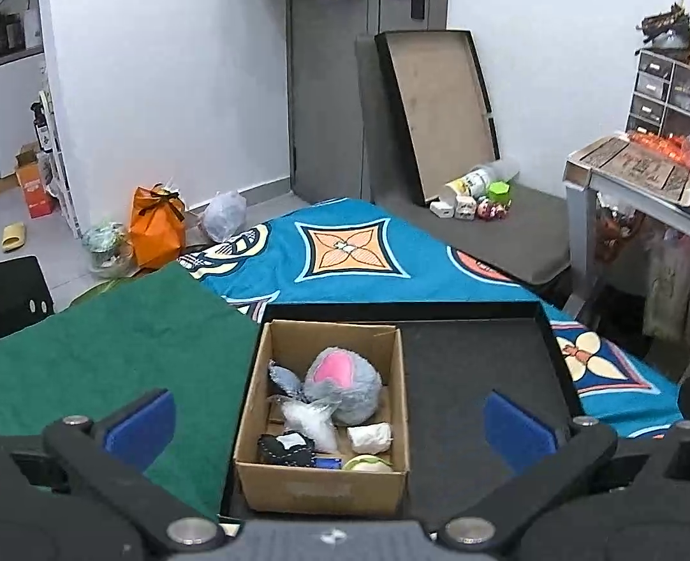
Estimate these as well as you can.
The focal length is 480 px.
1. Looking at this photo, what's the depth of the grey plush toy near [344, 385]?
The depth is 48.8 cm.
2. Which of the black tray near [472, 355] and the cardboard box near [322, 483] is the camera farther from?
The black tray lies farther out.
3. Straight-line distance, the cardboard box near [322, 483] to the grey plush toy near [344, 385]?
Close to 12.5 cm.
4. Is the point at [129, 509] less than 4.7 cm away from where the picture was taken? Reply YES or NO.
NO
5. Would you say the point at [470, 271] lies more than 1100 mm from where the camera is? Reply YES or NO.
NO
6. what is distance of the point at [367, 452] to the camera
I'd estimate 47.2 cm.
